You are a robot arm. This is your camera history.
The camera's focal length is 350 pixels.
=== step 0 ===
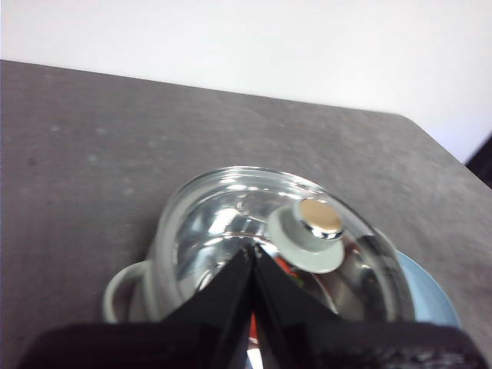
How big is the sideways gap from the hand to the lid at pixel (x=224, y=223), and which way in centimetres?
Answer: 2.9 cm to the left
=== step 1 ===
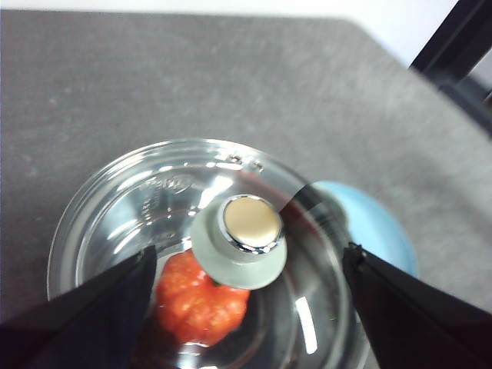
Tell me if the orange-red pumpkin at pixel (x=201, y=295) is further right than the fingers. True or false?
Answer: false
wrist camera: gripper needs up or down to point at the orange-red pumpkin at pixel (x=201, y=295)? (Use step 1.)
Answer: down
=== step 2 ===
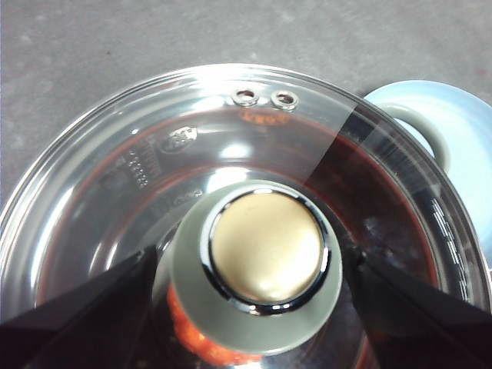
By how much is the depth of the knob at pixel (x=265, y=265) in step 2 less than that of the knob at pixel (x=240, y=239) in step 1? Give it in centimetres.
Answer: 10.1 cm
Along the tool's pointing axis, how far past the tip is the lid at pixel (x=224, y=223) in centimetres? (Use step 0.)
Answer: 21.5 cm
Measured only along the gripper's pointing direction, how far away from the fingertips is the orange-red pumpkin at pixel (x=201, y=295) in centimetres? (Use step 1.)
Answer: 10.7 cm
